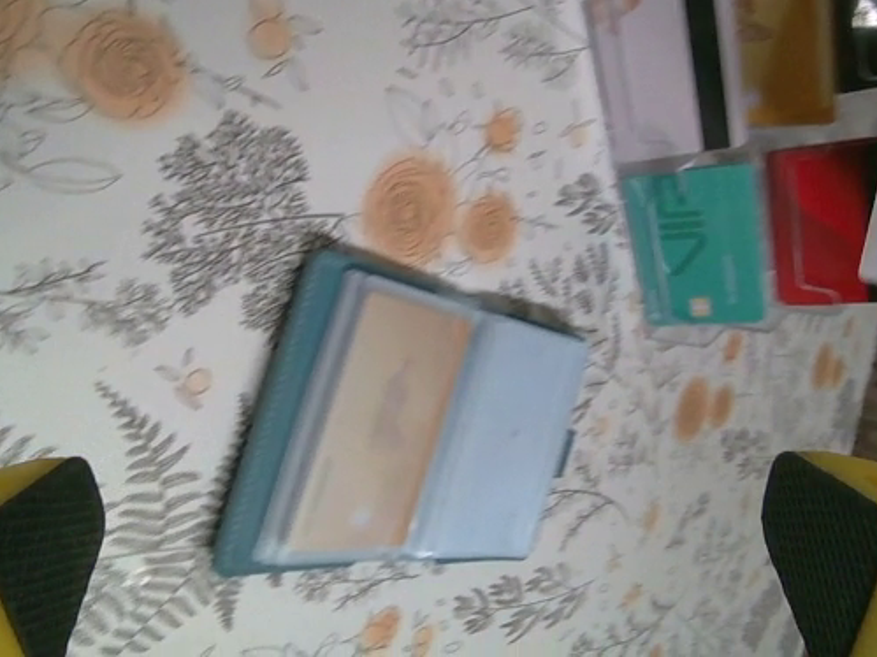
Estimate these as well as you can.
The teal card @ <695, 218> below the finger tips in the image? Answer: no
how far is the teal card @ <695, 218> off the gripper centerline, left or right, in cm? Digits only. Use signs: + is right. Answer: +12.7
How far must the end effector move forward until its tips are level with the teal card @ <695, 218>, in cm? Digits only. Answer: 22.1
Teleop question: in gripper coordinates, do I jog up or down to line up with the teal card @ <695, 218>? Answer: down
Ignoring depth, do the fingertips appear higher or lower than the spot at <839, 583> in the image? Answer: higher
